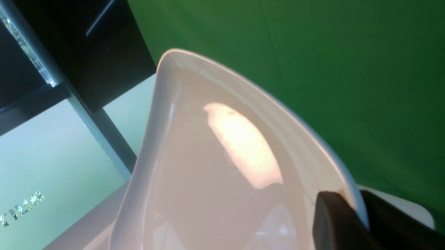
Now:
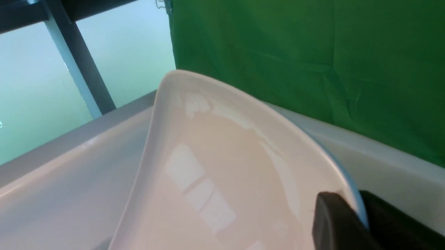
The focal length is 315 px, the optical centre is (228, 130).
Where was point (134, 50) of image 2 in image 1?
[148, 108]
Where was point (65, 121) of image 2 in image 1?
[97, 182]
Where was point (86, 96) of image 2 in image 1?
[112, 156]
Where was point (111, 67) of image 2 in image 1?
[130, 127]
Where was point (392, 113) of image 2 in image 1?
[348, 157]
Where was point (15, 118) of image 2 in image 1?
[54, 188]
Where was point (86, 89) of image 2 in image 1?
[111, 150]
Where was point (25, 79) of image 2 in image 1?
[57, 152]
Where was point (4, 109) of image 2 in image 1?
[43, 182]
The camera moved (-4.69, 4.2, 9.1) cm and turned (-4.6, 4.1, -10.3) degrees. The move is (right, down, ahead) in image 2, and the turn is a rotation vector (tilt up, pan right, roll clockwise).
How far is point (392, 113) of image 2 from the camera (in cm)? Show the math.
Match in image 1: (348, 157)
Lens distortion: small
Without the rotation = (348, 157) rotated by (4.6, -4.1, 10.3) degrees = (318, 150)
Shift in x = 318 − 392 = -74 px
Pixels from centre = 318 − 228 = 90 px
Depth = (focal length × move right − pixels from centre × move ahead) ÷ shift = (315 × (-4.69) − 90 × 9.1) ÷ (-74) = (-1477.35 − 819) ÷ (-74) = -2296.35 ÷ (-74) = 31.0 cm
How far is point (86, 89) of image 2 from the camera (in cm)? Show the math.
Match in image 1: (111, 150)
Lens distortion: small
Without the rotation = (111, 150) rotated by (4.6, -4.1, 10.3) degrees = (85, 101)
Shift in y = 101 − 89 = 12 px
Pixels from centre = 101 − 130 = -29 px
Depth = (focal length × move down − pixels from centre × move ahead) ÷ shift = (315 × 4.2 − (-29) × 9.1) ÷ 12 = (1323 − (-263.9)) ÷ 12 = 1586.9 ÷ 12 = 132.2 cm
